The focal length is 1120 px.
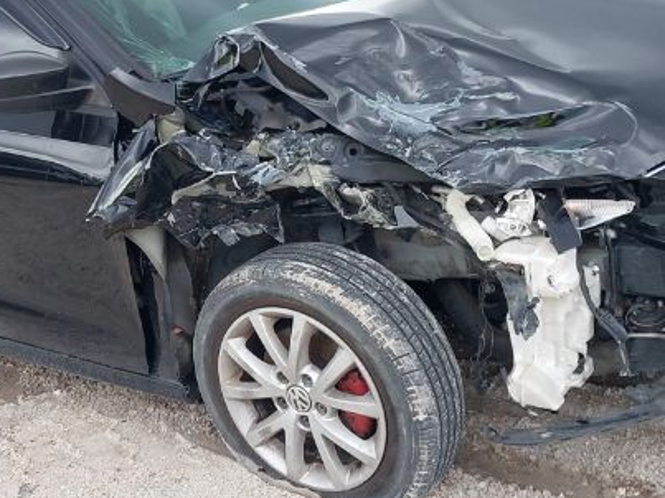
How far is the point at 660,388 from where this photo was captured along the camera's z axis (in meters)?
2.86

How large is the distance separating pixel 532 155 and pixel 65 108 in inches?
52.6

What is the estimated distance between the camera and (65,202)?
3204 mm

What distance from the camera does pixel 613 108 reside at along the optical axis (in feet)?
9.01

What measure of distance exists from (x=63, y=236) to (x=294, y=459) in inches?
37.0

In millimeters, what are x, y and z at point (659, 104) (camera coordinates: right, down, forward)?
(784, -350, 2785)

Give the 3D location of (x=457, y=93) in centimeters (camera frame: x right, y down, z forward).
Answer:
(31, -39, 284)

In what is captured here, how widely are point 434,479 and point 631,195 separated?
88 centimetres

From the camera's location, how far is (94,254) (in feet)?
10.6

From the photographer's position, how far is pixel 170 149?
9.69 feet

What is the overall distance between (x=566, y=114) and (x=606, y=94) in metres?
0.13

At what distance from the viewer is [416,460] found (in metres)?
2.89

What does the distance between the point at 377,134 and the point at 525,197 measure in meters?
0.38

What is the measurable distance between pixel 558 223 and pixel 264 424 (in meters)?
1.03

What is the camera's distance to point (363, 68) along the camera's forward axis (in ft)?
9.56

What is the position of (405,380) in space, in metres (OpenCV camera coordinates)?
(0.18, 0.32, 2.81)

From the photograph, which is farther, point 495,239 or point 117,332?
point 117,332

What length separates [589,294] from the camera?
2.72 m

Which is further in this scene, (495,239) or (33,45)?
(33,45)

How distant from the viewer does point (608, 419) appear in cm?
287
